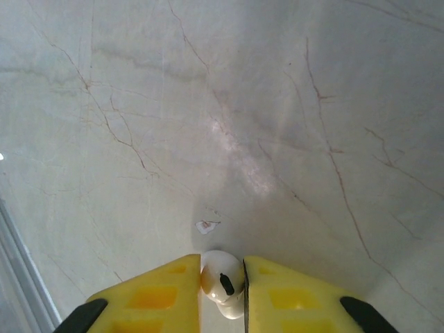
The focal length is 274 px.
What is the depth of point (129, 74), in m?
0.113
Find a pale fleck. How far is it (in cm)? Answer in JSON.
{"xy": [206, 226], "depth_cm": 10.3}
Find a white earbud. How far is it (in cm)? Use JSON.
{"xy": [222, 281], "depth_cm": 8.8}
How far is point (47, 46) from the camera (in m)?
0.144
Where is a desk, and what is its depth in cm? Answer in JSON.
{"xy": [139, 104], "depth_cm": 11.2}
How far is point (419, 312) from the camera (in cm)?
6.9
